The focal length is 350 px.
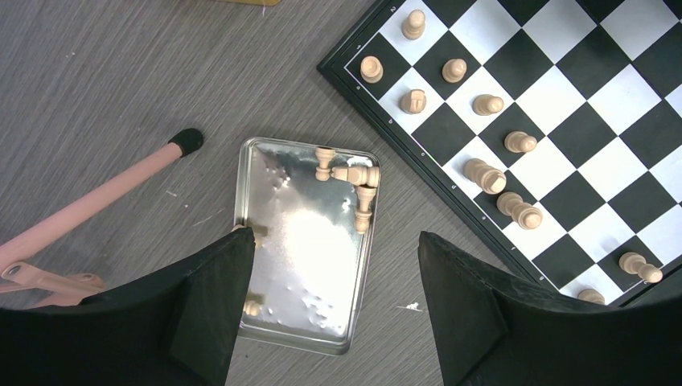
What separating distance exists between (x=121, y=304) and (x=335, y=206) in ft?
0.796

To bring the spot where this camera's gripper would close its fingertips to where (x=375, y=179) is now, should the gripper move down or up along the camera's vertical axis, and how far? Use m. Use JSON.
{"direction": "up", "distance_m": 0.030}

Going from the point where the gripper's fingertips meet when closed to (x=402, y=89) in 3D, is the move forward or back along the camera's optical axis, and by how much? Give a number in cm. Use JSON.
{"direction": "forward", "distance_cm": 11.1}

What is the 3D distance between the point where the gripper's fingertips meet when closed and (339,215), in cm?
15.9

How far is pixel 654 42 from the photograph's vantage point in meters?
0.237

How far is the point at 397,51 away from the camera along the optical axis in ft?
0.837

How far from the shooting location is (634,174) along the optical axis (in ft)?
0.842

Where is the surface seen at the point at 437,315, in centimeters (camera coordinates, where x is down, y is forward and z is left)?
(4.2, 12.1, -3.3)

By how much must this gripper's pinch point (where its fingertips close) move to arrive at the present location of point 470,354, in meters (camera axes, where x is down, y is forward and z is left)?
(0.024, -0.058, -0.037)

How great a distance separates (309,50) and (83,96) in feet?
0.686

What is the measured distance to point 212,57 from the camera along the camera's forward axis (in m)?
0.290

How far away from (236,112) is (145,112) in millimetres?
83

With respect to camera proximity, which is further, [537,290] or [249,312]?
[249,312]

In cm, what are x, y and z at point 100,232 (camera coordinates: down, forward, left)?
(3.7, 33.7, 23.5)

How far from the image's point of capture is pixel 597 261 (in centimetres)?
27.4

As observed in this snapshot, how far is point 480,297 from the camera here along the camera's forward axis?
0.084 m

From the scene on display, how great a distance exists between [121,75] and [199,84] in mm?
71

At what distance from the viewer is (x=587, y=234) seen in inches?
10.63

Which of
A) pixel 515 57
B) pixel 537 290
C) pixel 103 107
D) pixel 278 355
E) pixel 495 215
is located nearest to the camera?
pixel 537 290

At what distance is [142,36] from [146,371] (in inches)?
12.12

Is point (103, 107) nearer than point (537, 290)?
No

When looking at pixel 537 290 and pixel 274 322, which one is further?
pixel 274 322

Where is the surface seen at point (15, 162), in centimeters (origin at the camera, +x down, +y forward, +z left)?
(-3.0, 32.9, 31.1)

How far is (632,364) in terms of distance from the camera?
0.045m

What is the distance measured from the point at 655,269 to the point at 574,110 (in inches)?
5.02

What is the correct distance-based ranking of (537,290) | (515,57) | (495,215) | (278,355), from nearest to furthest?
1. (537,290)
2. (515,57)
3. (495,215)
4. (278,355)

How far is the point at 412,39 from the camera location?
25.1 centimetres
